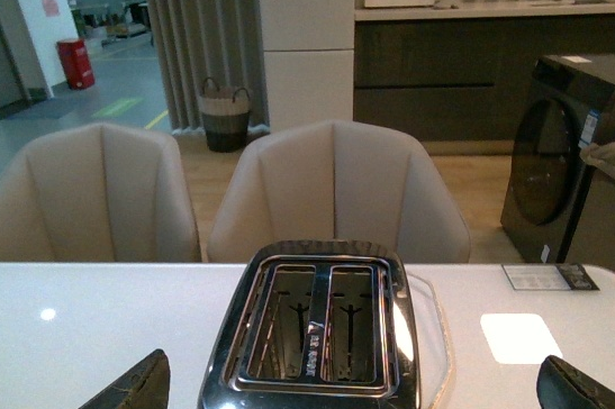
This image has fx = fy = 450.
<question>In the image from the wrist camera, what shift lines the gripper up on the toaster?
A: 13 mm left, then 152 mm up
B: 13 mm left, then 152 mm down</question>
<answer>B: 13 mm left, then 152 mm down</answer>
<question>How far past the fingertips, in the pointing direction, is the toaster?
A: 203 mm
B: 136 mm</question>
<answer>B: 136 mm</answer>
